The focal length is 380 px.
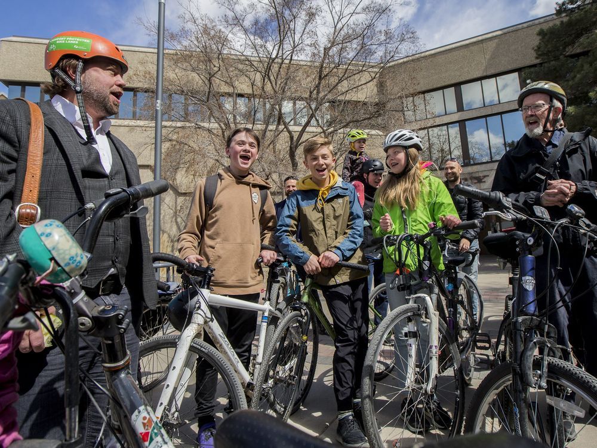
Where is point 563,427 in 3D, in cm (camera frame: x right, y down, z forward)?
(141, 108, 201)

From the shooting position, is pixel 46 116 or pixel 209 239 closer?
pixel 46 116

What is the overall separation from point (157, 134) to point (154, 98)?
382 inches

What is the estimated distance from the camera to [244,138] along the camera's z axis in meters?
3.06

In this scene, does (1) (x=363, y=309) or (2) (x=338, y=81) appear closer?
(1) (x=363, y=309)

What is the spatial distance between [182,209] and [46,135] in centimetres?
1573

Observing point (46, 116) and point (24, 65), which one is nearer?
point (46, 116)

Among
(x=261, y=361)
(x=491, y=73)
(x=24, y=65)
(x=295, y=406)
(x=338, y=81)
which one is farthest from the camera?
(x=491, y=73)

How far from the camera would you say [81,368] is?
1250 millimetres

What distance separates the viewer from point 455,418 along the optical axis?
2506 millimetres

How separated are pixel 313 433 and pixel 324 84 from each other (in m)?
13.2

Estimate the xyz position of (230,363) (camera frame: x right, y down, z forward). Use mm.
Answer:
(-436, 896, 2443)

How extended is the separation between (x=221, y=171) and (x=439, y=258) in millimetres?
1896

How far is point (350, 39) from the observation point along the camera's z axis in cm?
1392

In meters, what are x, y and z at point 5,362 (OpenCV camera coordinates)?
(-1.07, 0.50, 1.38)

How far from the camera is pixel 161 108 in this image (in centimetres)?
610

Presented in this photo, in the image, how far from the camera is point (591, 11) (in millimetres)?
14867

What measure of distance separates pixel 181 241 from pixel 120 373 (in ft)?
5.45

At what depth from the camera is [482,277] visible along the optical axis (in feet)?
38.7

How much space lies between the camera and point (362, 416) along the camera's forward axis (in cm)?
252

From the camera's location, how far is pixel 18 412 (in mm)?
1545

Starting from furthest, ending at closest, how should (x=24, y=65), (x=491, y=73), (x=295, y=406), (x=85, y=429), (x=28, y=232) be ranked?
(x=491, y=73) → (x=24, y=65) → (x=295, y=406) → (x=85, y=429) → (x=28, y=232)

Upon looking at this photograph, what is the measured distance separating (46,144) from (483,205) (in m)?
6.60
